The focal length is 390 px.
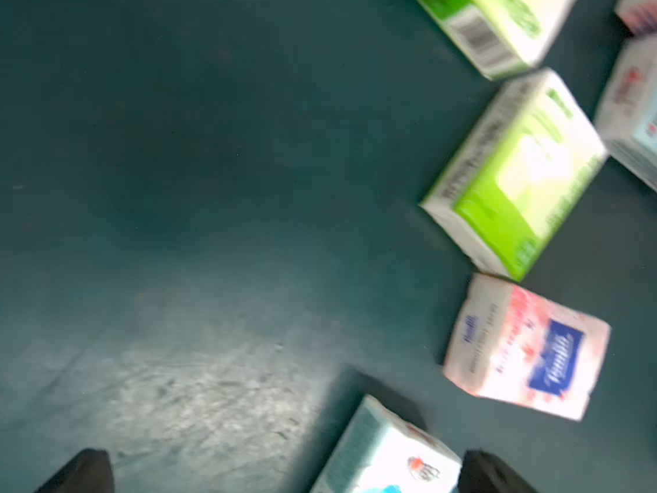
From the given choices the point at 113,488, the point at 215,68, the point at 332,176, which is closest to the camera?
the point at 113,488

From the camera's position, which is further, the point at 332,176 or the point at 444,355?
the point at 444,355

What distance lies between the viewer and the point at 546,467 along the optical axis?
0.822 feet

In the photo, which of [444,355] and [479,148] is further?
[444,355]

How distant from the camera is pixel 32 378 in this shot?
0.441ft

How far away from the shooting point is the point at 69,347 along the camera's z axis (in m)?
0.138

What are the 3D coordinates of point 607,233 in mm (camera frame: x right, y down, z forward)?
(158, -6, 243)

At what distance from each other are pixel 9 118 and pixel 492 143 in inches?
7.42

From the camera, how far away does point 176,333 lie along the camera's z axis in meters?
0.153

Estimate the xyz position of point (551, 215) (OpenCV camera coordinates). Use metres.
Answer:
(0.098, -0.013, 0.187)

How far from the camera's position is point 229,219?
15.6cm

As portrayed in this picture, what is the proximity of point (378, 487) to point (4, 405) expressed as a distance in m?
0.152

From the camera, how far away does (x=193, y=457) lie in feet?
0.534

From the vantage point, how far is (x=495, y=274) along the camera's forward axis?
198 mm

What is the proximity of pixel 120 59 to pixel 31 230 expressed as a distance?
6.5 cm

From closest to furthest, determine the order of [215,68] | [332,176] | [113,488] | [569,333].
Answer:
[113,488]
[215,68]
[332,176]
[569,333]

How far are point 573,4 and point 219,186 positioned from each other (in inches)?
7.75

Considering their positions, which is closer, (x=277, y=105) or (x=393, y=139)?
(x=277, y=105)

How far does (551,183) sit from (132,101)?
0.578 feet

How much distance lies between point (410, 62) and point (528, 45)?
4.6 centimetres

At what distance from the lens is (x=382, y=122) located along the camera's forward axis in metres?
0.178

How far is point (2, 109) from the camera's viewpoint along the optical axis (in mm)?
122

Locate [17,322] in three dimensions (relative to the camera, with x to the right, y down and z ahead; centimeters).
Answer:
(-11.3, 2.6, 13.0)
